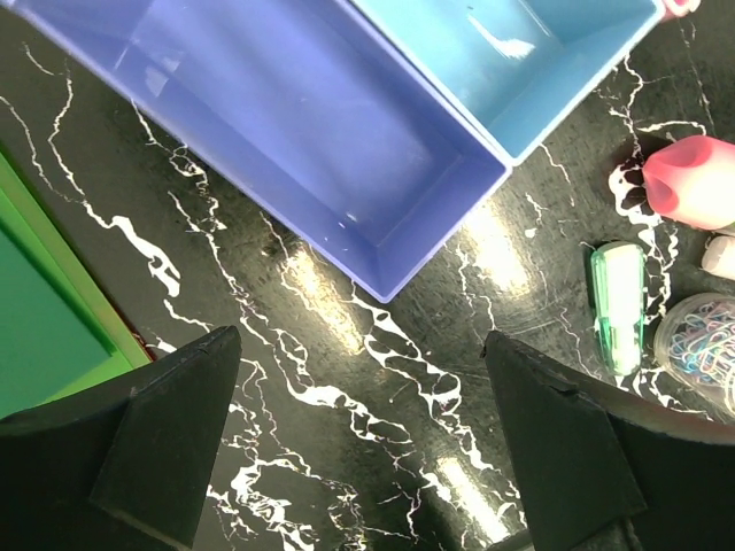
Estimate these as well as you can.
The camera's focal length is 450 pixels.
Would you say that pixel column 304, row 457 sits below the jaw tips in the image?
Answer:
yes
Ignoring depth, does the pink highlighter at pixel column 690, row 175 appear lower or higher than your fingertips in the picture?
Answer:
higher
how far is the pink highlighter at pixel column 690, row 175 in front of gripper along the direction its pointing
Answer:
approximately 0.09 meters
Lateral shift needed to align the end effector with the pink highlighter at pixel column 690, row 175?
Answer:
right by 0.16 meters
